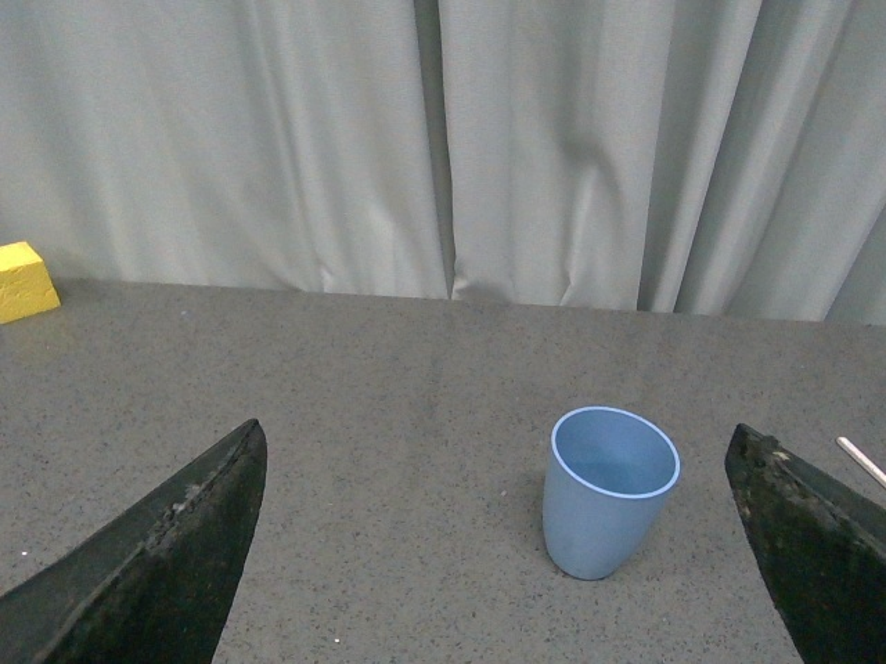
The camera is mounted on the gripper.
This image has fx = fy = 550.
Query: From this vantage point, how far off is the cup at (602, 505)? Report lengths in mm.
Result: The cup at (602, 505) sits 318 mm from the camera.
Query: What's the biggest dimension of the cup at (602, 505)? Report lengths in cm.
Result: The physical length of the cup at (602, 505) comes to roughly 11.6 cm.
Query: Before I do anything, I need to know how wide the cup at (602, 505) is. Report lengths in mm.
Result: The physical width of the cup at (602, 505) comes out to 72 mm.
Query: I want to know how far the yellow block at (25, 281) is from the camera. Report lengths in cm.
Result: In this image, the depth of the yellow block at (25, 281) is roughly 60.3 cm.
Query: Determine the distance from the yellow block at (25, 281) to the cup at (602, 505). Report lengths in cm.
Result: Measured in 3D, the distance from the yellow block at (25, 281) to the cup at (602, 505) is 64.1 cm.
